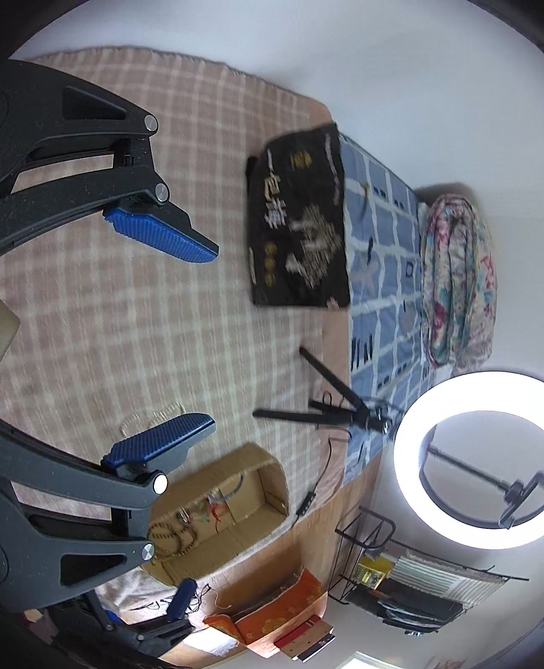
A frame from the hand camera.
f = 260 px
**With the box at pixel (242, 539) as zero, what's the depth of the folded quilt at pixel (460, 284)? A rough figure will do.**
About 47 centimeters

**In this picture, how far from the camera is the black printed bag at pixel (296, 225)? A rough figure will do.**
About 29 centimeters

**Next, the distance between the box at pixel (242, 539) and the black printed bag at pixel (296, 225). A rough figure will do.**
About 50 centimeters

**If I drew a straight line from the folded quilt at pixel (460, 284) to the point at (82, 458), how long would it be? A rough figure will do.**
About 115 centimeters

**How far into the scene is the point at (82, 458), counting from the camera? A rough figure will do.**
About 21 centimeters

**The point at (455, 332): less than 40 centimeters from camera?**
No

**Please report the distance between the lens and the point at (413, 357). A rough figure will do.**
About 94 centimeters

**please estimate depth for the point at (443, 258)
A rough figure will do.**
About 82 centimeters

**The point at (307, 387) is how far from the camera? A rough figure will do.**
About 47 centimeters

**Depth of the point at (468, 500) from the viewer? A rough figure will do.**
About 117 centimeters

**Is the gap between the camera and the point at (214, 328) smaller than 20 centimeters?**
No

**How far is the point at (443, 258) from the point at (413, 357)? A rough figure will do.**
About 41 centimeters

